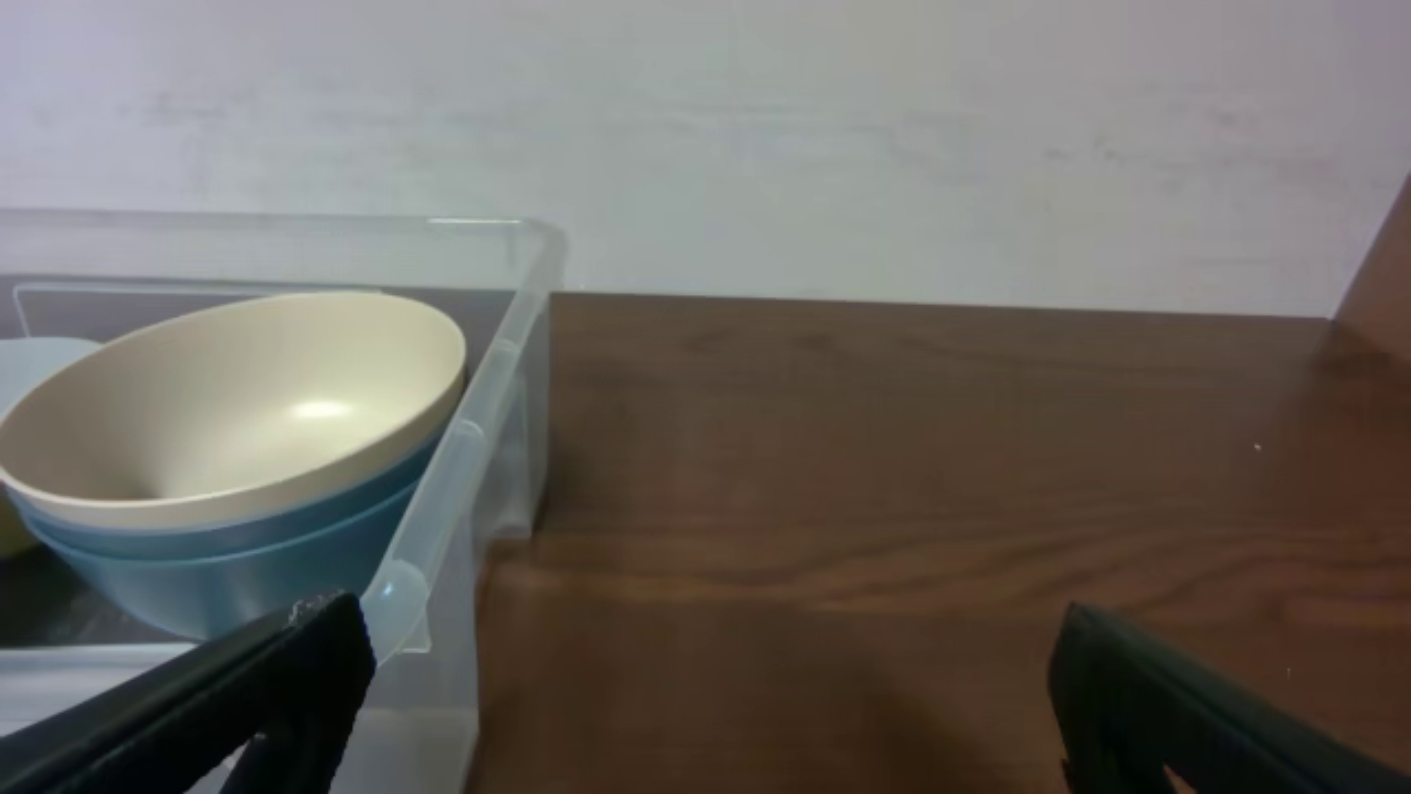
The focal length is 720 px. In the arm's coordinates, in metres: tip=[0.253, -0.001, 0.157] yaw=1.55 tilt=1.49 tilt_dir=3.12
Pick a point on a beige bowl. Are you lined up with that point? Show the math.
Beige bowl: at (248, 406)
Where the gripper would land if lowered vertically: below the picture
Offset right in the picture ≈ -0.216 m
Offset up in the picture ≈ 0.221 m
Picture right, in the arm's axes = (cos(yaw), sin(yaw)) = (cos(1.55), sin(1.55)) = (0.021, 1.000)
Picture up, in the arm's axes = (-sin(yaw), cos(yaw)) = (-1.000, 0.021)
Move = offset right · picture right + offset up · picture up = -0.216 · (0.021, 1.000) + 0.221 · (-1.000, 0.021) = (-0.226, -0.211) m
Target = tip + move = (0.253, -0.001) + (-0.226, -0.211) = (0.027, -0.212) m
Distance to move = √((-0.226)² + (-0.211)²) = 0.309 m
Lined up (within 0.02 m)? 0.309 ≥ 0.02, so no
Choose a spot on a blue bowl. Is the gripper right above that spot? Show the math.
Blue bowl: at (199, 596)
Where the gripper would land if lowered vertically: below the picture
Offset right in the picture ≈ -0.174 m
Offset up in the picture ≈ 0.111 m
Picture right, in the arm's axes = (cos(yaw), sin(yaw)) = (cos(1.55), sin(1.55)) = (0.021, 1.000)
Picture up, in the arm's axes = (-sin(yaw), cos(yaw)) = (-1.000, 0.021)
Move = offset right · picture right + offset up · picture up = -0.174 · (0.021, 1.000) + 0.111 · (-1.000, 0.021) = (-0.115, -0.172) m
Target = tip + move = (0.253, -0.001) + (-0.115, -0.172) = (0.138, -0.173) m
Distance to move = √((-0.115)² + (-0.172)²) = 0.207 m
Lined up (within 0.02 m)? 0.207 ≥ 0.02, so no
